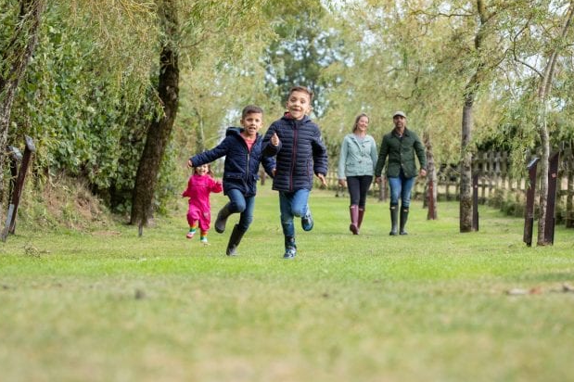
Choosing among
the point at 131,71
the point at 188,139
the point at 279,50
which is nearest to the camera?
the point at 131,71

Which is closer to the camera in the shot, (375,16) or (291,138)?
(291,138)

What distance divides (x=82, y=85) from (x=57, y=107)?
3.77ft

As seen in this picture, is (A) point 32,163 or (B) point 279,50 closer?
(A) point 32,163

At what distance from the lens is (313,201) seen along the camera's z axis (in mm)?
37913

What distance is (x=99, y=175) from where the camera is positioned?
57.0 feet

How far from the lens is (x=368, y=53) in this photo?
30399mm

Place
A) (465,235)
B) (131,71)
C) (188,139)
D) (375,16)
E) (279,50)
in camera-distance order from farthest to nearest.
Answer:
(279,50) > (375,16) > (188,139) > (465,235) > (131,71)

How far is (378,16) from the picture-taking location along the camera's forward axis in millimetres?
28581

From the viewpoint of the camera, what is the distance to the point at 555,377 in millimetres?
3527

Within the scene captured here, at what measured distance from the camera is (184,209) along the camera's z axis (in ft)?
78.7

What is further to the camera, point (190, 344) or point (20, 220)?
point (20, 220)

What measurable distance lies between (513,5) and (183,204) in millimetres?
14732

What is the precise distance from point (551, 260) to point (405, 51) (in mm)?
8038

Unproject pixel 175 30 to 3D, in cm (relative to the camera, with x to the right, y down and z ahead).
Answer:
(-196, -284, 1602)

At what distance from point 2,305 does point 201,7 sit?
8260 millimetres

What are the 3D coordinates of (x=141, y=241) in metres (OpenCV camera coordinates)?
(-2.23, 0.77, 13.93)

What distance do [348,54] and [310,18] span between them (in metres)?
15.7

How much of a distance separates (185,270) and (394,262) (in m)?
2.13

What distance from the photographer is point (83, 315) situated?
4.81 metres

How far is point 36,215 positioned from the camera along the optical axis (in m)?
14.5

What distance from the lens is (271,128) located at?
10128 millimetres

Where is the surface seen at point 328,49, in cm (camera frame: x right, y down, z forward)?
(353, -1197, 7693)
